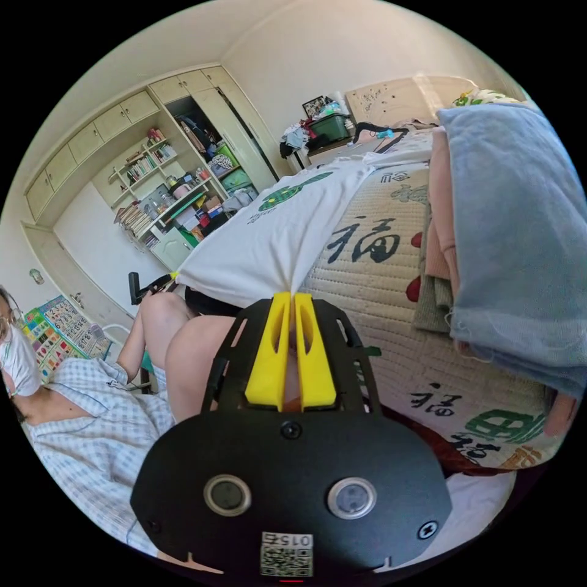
<question>Which lies at the greater depth: the point at (x=273, y=372) or the point at (x=305, y=228)?</question>
<answer>The point at (x=305, y=228)</answer>
<question>Which lies at the greater depth: the point at (x=328, y=246) or the point at (x=441, y=362)?</question>
<answer>The point at (x=328, y=246)</answer>
<question>Which lies at the greater depth: the point at (x=303, y=178) or the point at (x=199, y=238)?</question>
<answer>The point at (x=199, y=238)</answer>
<question>Not the pixel distance, the real one: how far is the point at (x=303, y=178) from the point at (x=443, y=243)?</question>
<answer>0.668 m</answer>
<question>What's the depth of the point at (x=443, y=243) in this frame?</question>
<answer>0.097 m</answer>
<question>How far are the point at (x=273, y=372) and the point at (x=199, y=238) from each other?</question>
<answer>2.694 m</answer>
<question>The point at (x=328, y=246) is how far from the point at (x=305, y=228)?</question>
<answer>0.076 m</answer>
